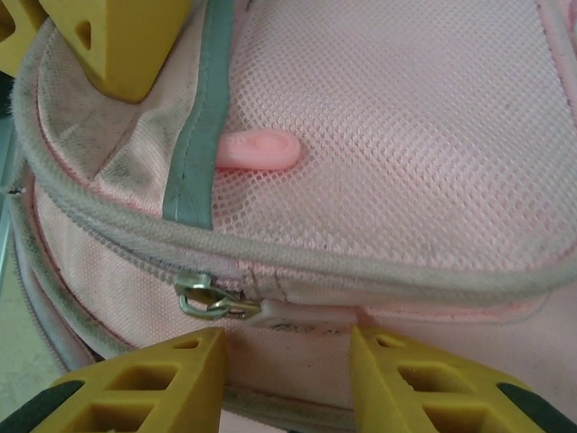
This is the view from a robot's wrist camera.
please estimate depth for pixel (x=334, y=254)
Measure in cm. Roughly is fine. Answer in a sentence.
The estimated depth of pixel (x=334, y=254) from the camera is 7 cm.
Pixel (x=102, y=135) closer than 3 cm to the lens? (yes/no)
No.
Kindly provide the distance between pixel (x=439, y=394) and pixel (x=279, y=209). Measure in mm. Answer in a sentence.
A string stretched from pixel (x=439, y=394) to pixel (x=279, y=209) would measure 46 mm.
